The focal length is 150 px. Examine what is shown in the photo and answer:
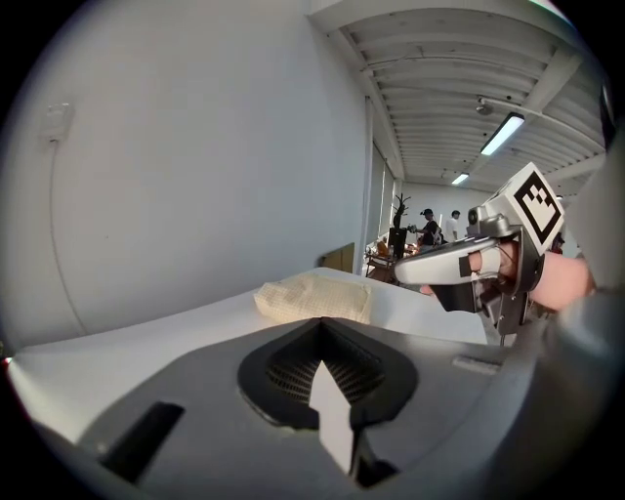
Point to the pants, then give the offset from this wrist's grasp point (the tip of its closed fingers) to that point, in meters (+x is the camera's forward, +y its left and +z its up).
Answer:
(315, 297), offset (0.190, 0.009, -0.050)

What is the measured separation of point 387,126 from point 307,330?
104.50 inches

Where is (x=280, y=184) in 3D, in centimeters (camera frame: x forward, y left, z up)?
(58.2, 15.1, 27.1)

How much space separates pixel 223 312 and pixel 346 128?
134.3cm

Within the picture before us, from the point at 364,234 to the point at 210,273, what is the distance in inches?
58.74

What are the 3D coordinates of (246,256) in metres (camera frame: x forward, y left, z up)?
(0.512, 0.257, -0.030)

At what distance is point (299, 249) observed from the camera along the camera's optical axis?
0.76m

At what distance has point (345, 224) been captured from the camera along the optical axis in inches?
46.95

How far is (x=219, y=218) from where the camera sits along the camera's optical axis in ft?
1.33

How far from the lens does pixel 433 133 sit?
1.70 m

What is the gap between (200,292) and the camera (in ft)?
1.26

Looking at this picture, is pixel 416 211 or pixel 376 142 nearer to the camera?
pixel 376 142

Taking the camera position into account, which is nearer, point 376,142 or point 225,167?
point 225,167

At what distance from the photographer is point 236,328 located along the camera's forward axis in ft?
0.86

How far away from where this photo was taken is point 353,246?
4.524 ft

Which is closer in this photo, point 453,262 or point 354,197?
point 453,262

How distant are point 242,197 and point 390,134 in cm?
261.4

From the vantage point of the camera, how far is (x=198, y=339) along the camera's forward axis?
0.21 meters
